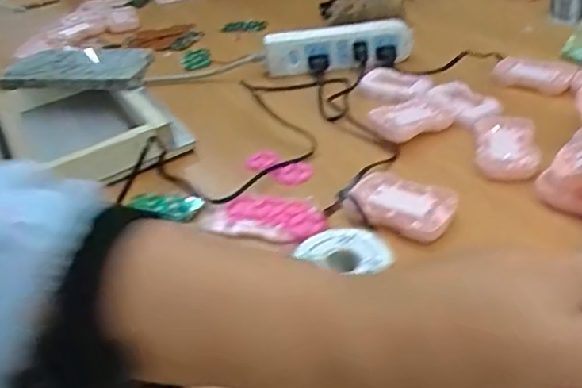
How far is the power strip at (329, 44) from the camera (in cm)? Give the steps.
Edges: (264, 56), (413, 39)
Real span ≈ 19.7 cm
Span in pixels = √((413 - 264)² + (56 - 39)²) = 150 px
Focal length ≈ 570 px
Distance = focal length · real span / span in pixels = 570 · 19.7 / 150 = 74.9 cm
